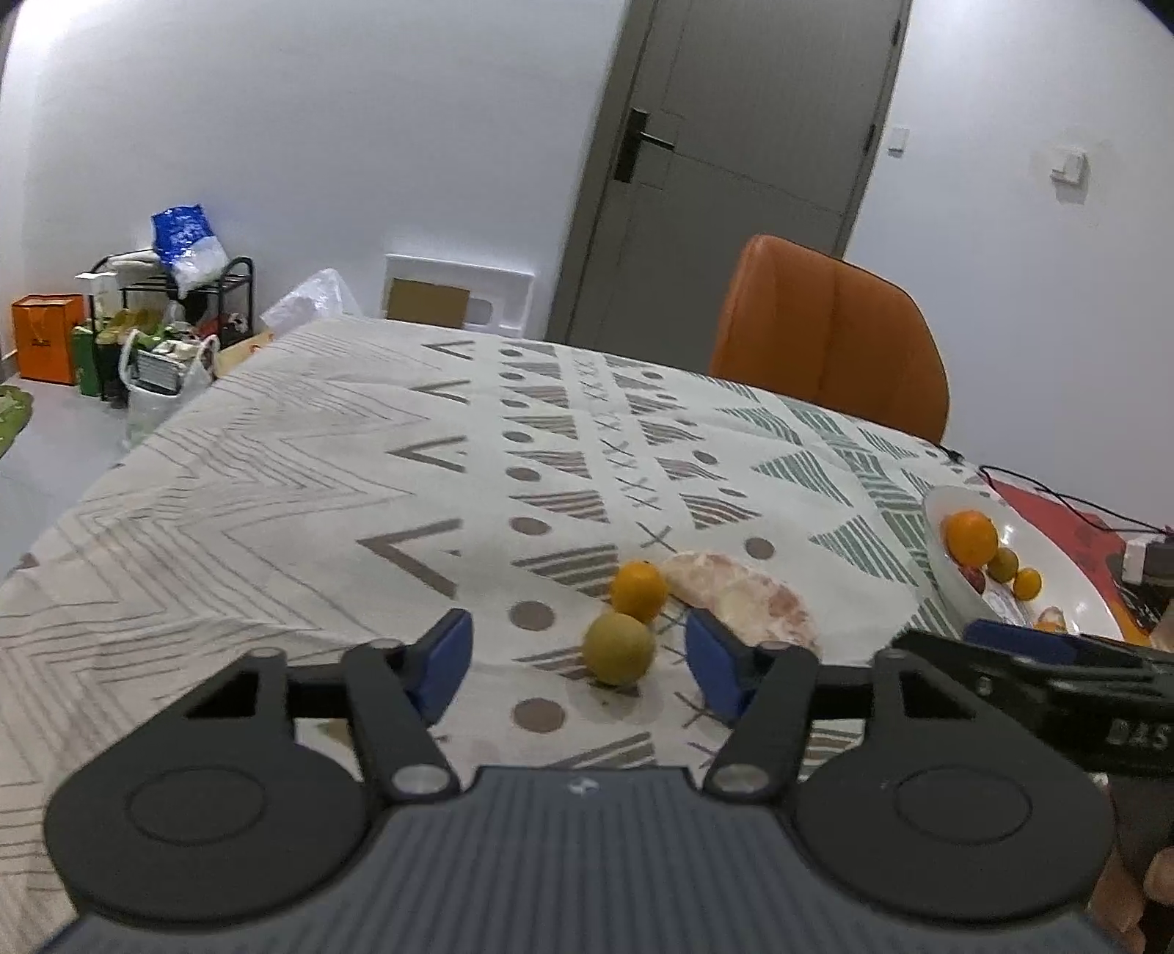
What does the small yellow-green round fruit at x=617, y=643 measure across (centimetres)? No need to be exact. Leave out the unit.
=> 3
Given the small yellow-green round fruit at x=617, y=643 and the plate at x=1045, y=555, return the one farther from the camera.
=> plate
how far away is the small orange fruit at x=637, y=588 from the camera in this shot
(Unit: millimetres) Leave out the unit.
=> 221
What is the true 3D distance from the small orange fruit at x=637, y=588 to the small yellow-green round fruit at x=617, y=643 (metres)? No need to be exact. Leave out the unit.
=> 0.04
